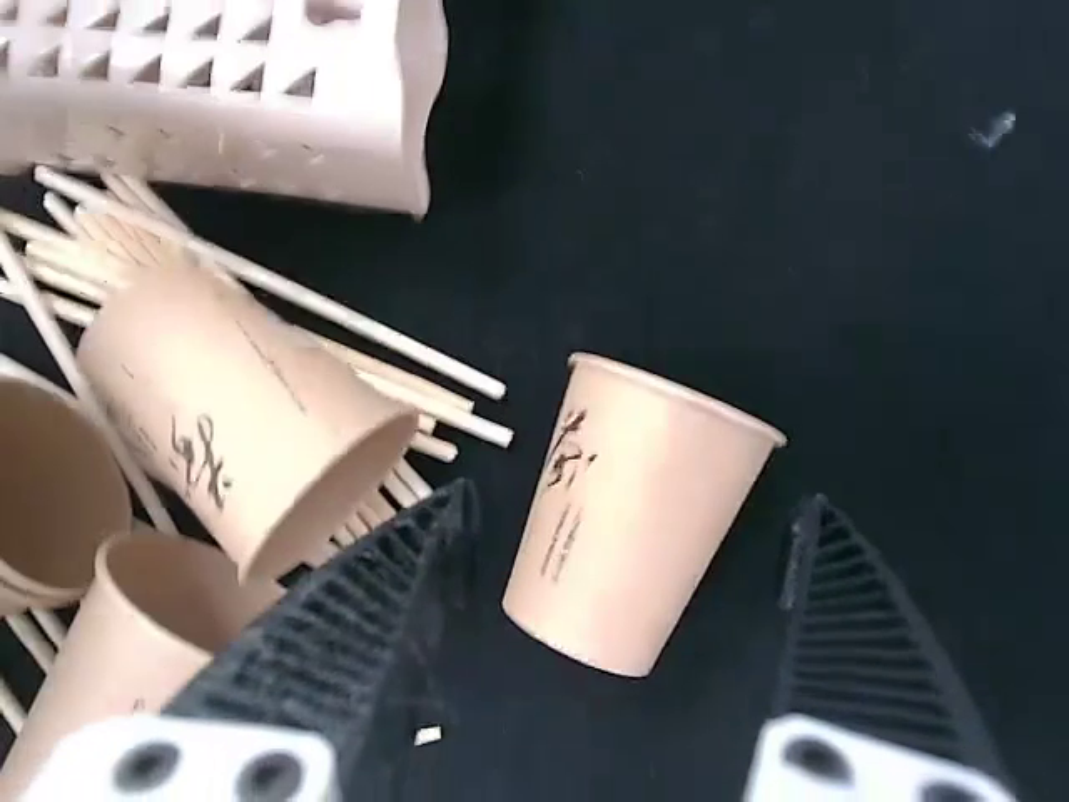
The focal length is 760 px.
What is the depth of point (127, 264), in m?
0.281
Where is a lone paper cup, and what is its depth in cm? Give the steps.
Location: (643, 553)
Endpoints: (538, 482), (712, 559)
Span in the image = √((712 − 538)² + (559 − 482)²) = 190 px
True span ≈ 6.0 cm
Depth = focal length × true span ÷ span in the image = 760 × 6.0 ÷ 190 = 24.0 cm
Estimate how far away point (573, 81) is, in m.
0.297
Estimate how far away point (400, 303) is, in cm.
28.9
